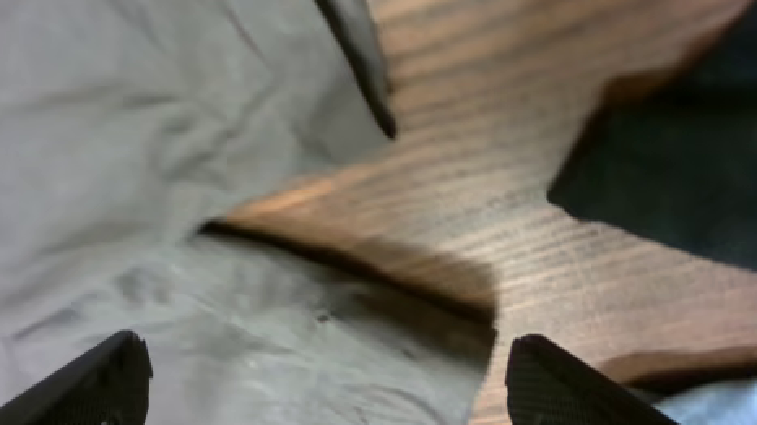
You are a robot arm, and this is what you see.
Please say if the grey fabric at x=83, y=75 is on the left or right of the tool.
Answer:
left
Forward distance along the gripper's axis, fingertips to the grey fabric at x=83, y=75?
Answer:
111mm
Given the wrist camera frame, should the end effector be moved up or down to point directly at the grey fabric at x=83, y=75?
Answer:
up
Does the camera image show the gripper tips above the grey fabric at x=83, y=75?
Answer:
no
